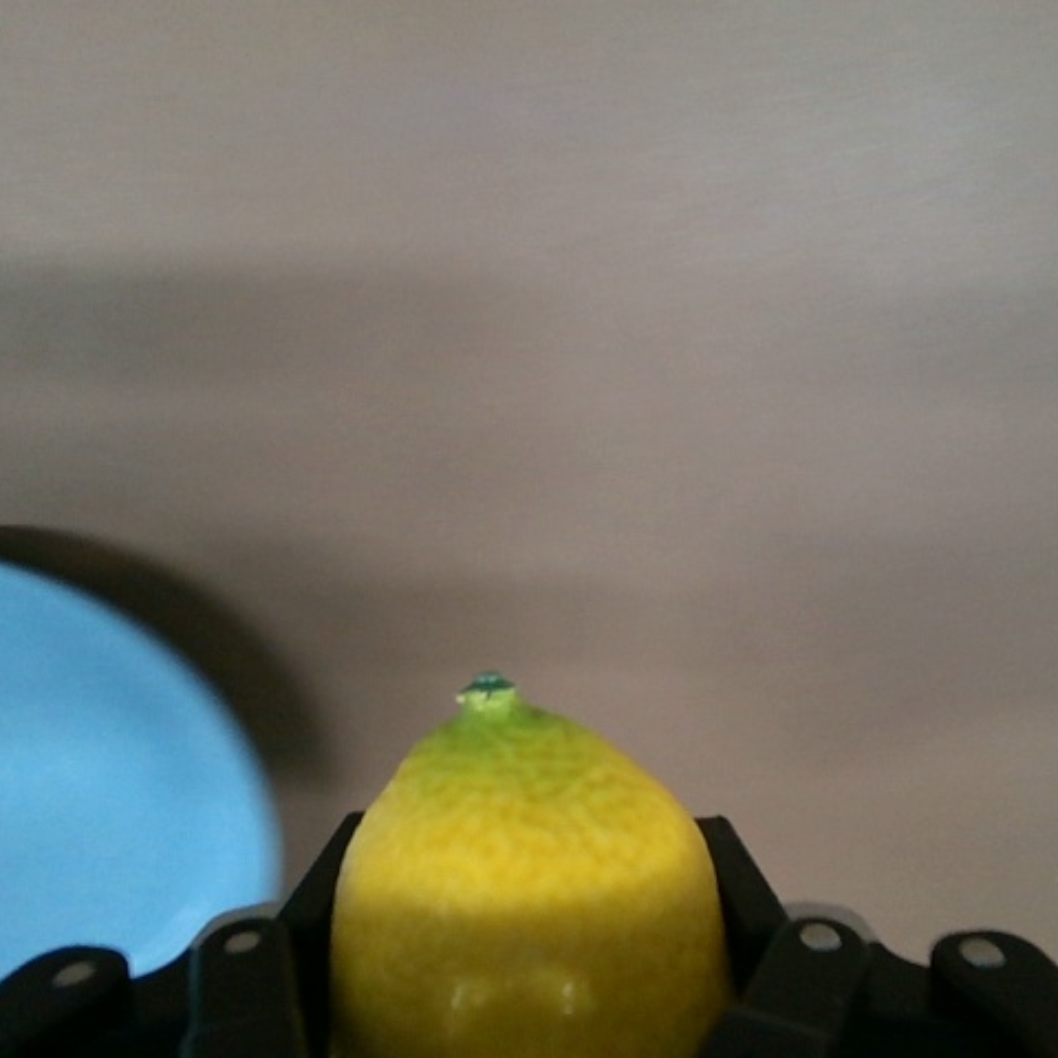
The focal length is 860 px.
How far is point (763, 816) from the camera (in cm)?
31.2
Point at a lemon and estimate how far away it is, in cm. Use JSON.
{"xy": [527, 904], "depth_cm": 10.1}
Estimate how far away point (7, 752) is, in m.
0.269
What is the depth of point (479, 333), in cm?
24.8
